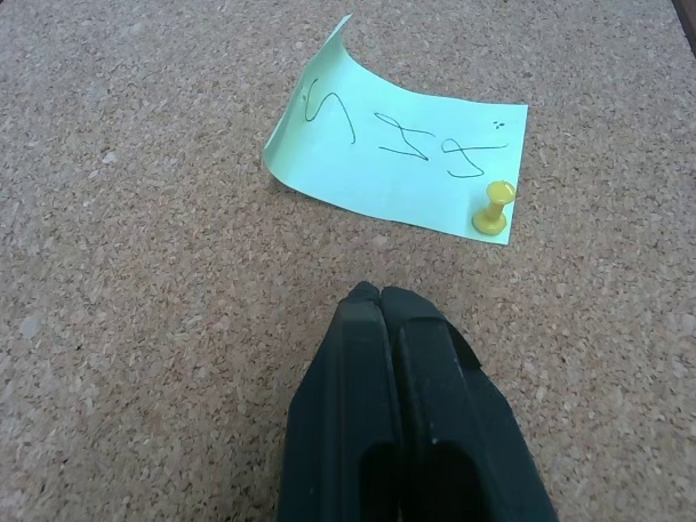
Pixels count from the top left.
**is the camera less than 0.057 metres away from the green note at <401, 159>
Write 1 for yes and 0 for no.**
0

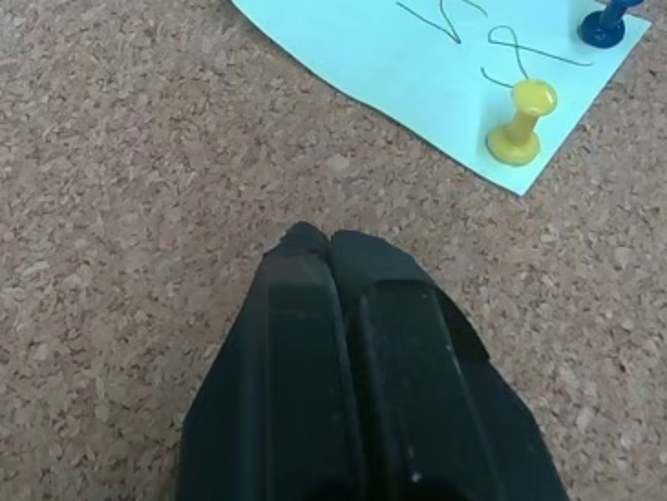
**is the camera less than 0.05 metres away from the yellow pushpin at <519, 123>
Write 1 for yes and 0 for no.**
0

